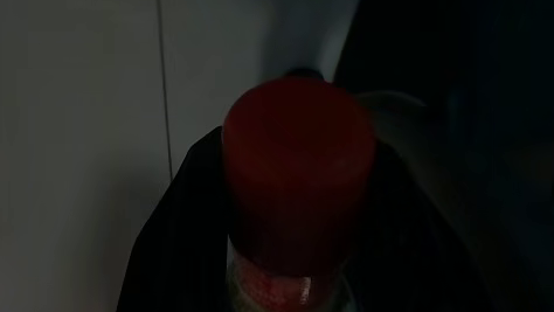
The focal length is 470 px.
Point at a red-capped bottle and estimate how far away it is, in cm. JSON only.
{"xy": [297, 137], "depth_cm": 7.0}
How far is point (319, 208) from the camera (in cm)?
7.0
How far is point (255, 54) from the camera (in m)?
0.65
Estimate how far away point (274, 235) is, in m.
0.07
